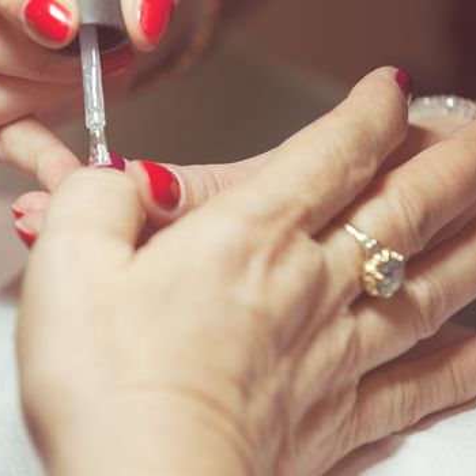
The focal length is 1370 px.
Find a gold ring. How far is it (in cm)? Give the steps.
Location: (380, 265)
Edges: (348, 223), (395, 293)
Apparent size = √((395 - 348)² + (293 - 223)²) = 84 px
Physical size ≈ 2.0 cm
Depth = focal length × physical size / apparent size = 1370 × 2.0 / 84 = 32.6 cm
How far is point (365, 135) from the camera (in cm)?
33.4
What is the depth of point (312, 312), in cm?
31.8
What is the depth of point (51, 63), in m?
0.396
